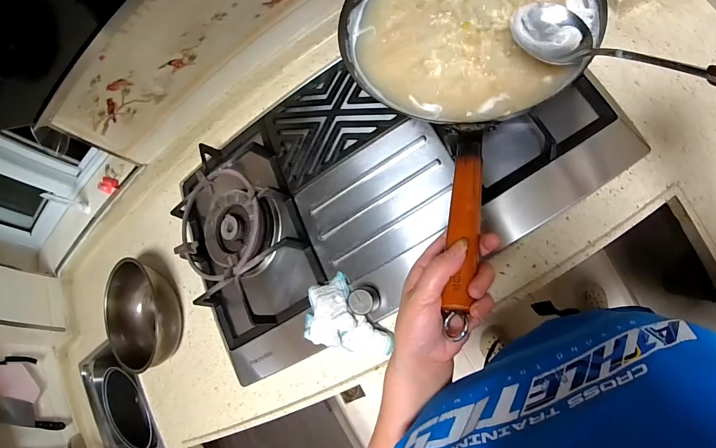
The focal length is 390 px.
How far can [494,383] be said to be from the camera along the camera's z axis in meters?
0.27

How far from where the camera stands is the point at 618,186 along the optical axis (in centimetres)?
44.2

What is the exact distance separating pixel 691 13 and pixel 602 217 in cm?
42.8

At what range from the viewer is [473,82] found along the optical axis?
0.40m

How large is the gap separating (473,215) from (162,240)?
28.00 inches

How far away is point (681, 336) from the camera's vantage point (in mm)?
185

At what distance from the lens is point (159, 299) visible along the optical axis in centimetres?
67.0

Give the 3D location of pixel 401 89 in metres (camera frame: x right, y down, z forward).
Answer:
(0.048, -0.159, 0.436)

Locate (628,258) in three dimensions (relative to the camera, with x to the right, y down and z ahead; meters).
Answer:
(0.859, 0.129, 1.022)

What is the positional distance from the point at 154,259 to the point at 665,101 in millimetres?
1025

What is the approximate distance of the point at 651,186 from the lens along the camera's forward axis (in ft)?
1.38

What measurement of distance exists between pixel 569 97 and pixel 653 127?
142 millimetres

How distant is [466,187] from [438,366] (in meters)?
0.16

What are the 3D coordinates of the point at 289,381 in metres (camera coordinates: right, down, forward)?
(-0.123, 0.262, 0.604)

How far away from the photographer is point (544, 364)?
0.25 metres

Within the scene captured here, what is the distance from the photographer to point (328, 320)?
21.07 inches

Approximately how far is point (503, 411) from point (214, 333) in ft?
1.92

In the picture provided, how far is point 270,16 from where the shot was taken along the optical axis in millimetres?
615
